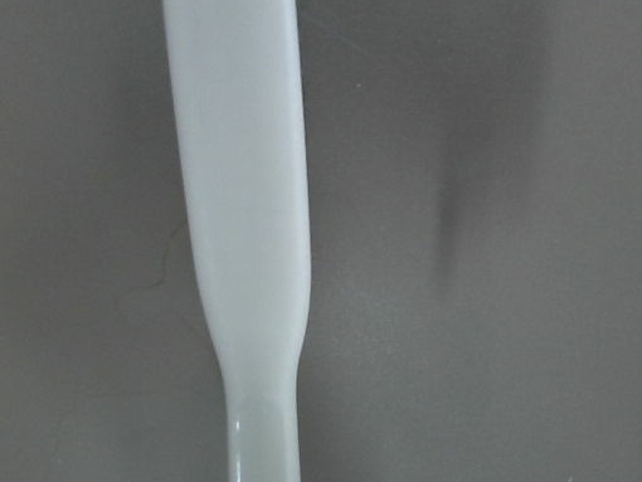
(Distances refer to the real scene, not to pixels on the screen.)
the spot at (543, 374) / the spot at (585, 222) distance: 6.6 cm
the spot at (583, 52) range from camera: 22.2 cm
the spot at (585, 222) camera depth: 23.6 cm
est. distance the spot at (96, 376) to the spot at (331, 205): 12.7 cm
